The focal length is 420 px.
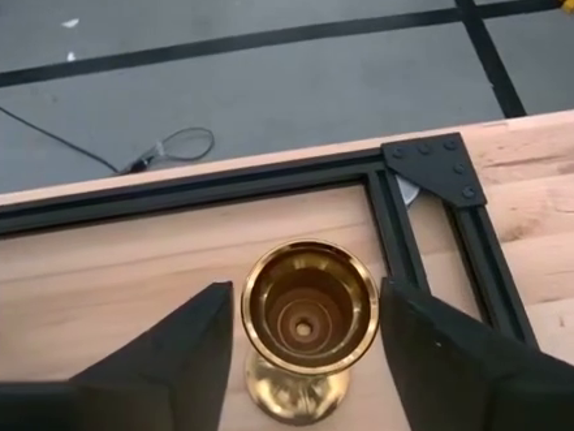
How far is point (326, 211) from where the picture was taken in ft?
1.060

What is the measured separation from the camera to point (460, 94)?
4.672 ft

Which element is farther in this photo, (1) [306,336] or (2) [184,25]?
(2) [184,25]

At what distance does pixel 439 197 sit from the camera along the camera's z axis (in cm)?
30.5

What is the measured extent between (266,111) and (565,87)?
1000 millimetres

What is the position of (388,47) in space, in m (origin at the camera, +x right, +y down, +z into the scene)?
(0.356, -0.591, 1.507)

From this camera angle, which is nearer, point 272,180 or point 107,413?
point 107,413

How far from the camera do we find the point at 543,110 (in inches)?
55.07

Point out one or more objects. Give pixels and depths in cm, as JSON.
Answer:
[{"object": "upright brass candlestick", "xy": [306, 317], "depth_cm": 11.1}]

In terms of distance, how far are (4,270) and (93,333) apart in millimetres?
89

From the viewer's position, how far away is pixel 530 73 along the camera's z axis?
4.800ft

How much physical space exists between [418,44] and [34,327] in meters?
1.540

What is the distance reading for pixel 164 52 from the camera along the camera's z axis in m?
1.516

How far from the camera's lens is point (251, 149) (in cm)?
134.4

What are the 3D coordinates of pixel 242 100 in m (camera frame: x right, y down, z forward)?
(-0.150, -0.384, 1.421)

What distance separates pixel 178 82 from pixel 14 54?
0.655 meters

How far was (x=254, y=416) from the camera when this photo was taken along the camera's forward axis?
0.265 meters

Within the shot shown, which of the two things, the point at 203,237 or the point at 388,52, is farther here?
the point at 388,52
